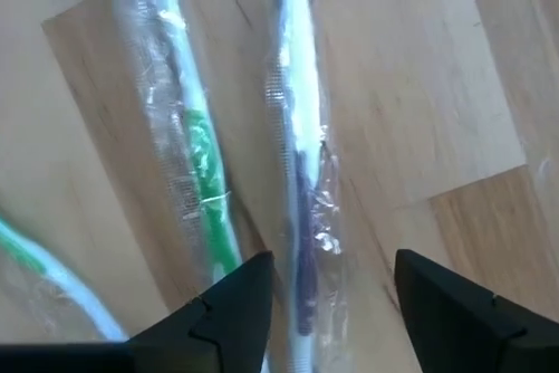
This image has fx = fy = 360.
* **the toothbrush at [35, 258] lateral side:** left
